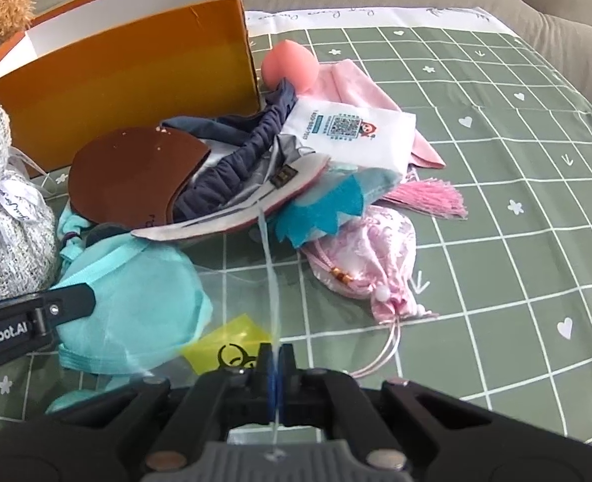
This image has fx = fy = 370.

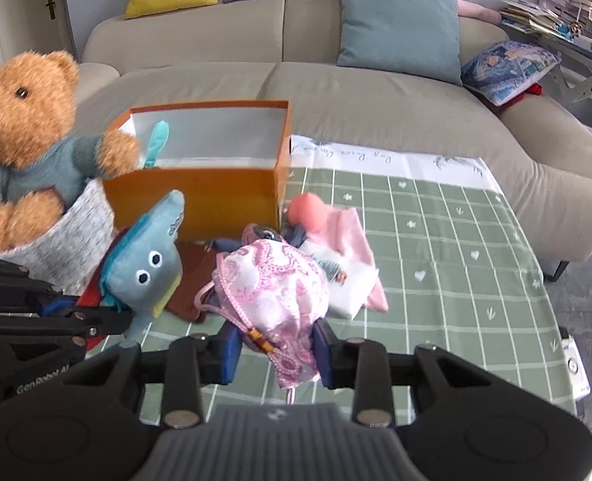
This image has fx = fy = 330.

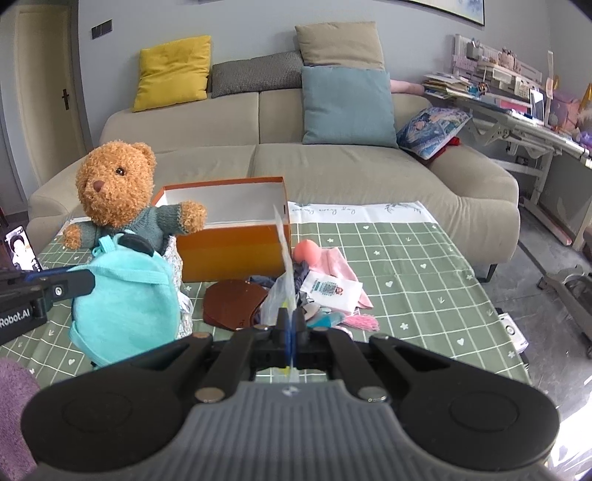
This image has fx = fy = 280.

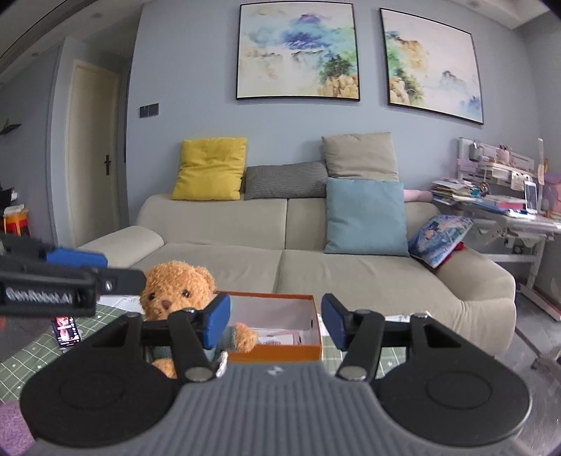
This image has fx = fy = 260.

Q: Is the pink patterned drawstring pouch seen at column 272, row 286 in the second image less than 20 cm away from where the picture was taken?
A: yes
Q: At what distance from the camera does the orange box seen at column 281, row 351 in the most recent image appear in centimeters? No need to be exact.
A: The camera is 45 cm from the orange box seen at column 281, row 351 in the most recent image.
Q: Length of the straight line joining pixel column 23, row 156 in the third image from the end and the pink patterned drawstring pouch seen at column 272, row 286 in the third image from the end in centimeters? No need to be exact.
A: 26 cm or so.
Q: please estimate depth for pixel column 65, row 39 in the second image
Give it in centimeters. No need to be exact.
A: Its depth is about 200 cm.
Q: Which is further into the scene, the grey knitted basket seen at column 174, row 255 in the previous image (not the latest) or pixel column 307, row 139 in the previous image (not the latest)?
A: I'd go with pixel column 307, row 139 in the previous image (not the latest).
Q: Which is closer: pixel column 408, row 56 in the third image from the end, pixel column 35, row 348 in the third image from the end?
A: Pixel column 35, row 348 in the third image from the end is the nearer one.
